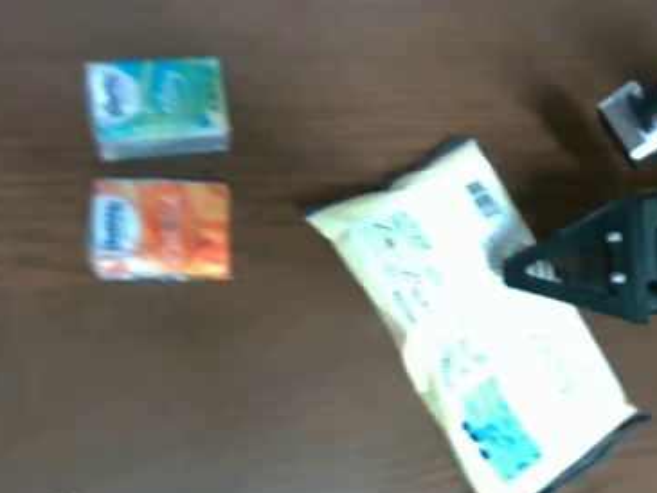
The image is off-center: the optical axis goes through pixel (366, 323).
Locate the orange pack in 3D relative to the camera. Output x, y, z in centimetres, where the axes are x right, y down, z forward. (-11.6, -4.9, 32.2)
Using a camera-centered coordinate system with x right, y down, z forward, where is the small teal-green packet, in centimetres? (-12.1, -12.5, 33.4)
